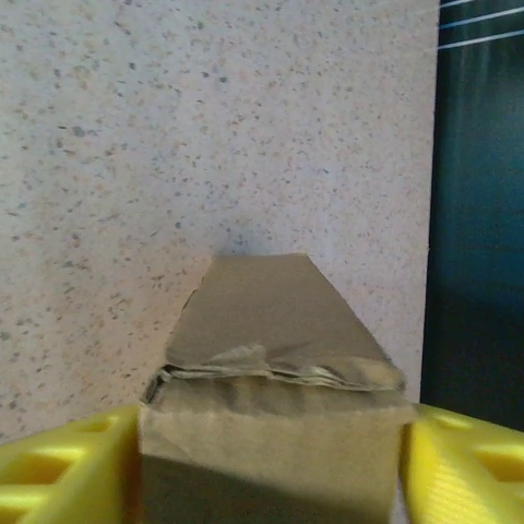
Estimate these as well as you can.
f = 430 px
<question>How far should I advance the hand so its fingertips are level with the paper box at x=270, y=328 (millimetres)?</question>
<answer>18 mm</answer>
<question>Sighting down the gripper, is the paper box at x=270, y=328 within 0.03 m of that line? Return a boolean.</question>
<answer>true</answer>
